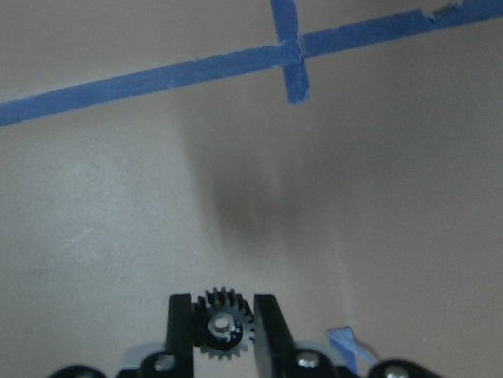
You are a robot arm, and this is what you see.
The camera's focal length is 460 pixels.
Prompt: Find the distance between the bearing gear @ (x=224, y=321) and the camera.
A: 0.07 meters
B: 0.71 meters
C: 0.15 meters
D: 0.33 meters
Response: C

